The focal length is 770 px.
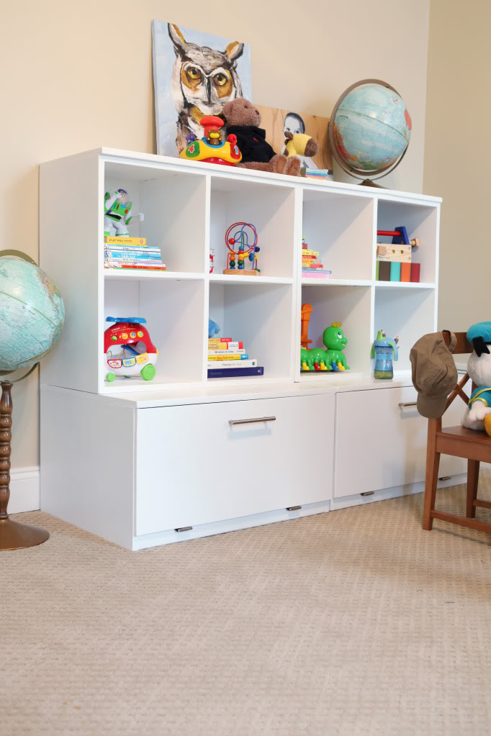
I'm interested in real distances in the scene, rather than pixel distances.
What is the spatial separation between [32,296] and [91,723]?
119 centimetres

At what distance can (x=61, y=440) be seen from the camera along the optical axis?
97.4 inches

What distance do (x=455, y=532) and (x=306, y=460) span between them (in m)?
0.53

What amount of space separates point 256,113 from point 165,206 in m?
0.50

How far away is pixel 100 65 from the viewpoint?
8.71ft

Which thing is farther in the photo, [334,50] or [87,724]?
[334,50]

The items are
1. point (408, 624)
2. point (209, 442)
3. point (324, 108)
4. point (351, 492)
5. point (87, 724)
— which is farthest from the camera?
point (324, 108)

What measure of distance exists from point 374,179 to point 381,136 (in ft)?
1.66

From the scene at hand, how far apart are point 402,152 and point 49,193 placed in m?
1.50

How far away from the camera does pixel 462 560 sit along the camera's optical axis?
7.22ft

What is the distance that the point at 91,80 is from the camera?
2.64 metres

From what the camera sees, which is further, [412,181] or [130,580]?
[412,181]

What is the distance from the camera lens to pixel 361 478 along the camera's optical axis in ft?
8.96

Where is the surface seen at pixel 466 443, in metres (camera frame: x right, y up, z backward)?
(0.67, -0.23, -2.35)

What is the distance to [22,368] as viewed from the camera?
93.4 inches

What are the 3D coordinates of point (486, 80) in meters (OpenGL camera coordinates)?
(1.09, 1.30, -3.49)

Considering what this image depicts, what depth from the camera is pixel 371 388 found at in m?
2.74

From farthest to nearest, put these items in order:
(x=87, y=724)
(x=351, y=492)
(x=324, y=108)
(x=324, y=108) → (x=351, y=492) → (x=87, y=724)

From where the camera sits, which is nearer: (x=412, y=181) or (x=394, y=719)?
(x=394, y=719)

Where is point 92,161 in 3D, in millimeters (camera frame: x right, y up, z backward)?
(-448, 605, -2258)

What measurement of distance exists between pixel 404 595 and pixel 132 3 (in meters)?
2.16

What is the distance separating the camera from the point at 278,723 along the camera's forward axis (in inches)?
51.8

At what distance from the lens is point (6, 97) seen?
8.07 ft
